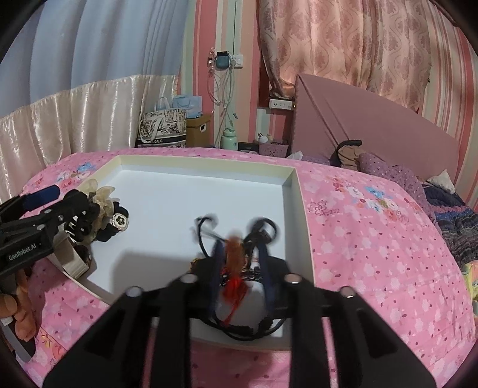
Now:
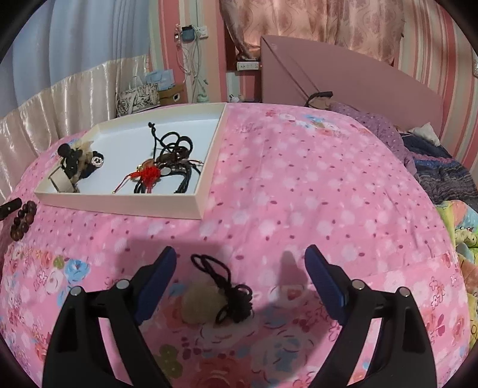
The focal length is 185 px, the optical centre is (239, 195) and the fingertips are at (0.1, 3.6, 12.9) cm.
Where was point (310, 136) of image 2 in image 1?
[384, 226]
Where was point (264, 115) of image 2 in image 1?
[333, 189]
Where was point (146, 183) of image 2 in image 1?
[228, 297]
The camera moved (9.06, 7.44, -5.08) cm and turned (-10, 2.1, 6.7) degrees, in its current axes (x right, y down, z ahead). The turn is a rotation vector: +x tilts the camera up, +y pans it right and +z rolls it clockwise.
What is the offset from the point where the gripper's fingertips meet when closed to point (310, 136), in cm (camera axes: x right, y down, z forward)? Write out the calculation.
Same point in image 1: (384, 226)
Lens distortion: too large to triangulate
Depth ≈ 26.2 cm
Right of the camera ≈ 11.0 cm
Down from the camera ≈ -9.2 cm
From the fingertips = (right, down, depth) − fingertips = (11.0, -9.2, 26.2) − (0.1, 3.6, 12.9) = (10.9, -12.8, 13.3) cm
Is that point where the fingertips would close? no
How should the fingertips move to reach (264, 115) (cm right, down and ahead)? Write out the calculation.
Same point in image 1: (333, 189)
Lens distortion: too large to triangulate
Depth ≈ 31.8 cm
Right of the camera ≈ 4.6 cm
Down from the camera ≈ -14.9 cm
From the fingertips = (right, down, depth) − fingertips = (4.6, -14.9, 31.8) − (0.1, 3.6, 12.9) = (4.5, -18.5, 18.9) cm
Is that point where the fingertips would close? no
